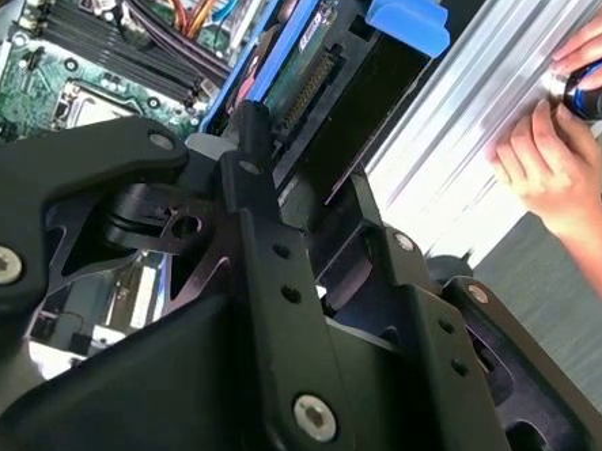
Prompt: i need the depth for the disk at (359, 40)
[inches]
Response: 5.0 in.

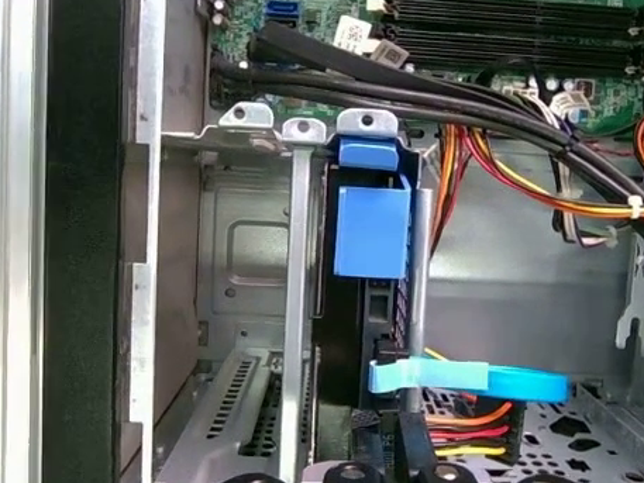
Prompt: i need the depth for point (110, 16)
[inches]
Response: 5.4 in.

